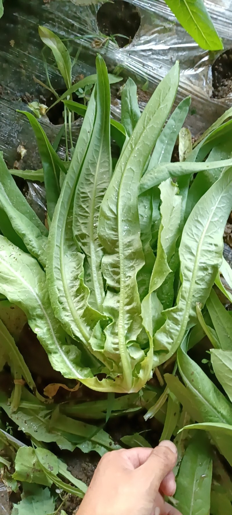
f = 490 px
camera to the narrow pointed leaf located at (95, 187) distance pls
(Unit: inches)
approximately 20.3 inches
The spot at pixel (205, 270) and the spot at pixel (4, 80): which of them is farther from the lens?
the spot at pixel (4, 80)
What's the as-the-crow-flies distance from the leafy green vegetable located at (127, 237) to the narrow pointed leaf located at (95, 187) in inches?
approximately 2.7 inches
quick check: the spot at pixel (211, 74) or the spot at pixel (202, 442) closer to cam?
the spot at pixel (202, 442)
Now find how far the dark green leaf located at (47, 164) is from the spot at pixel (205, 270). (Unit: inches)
approximately 8.4 inches
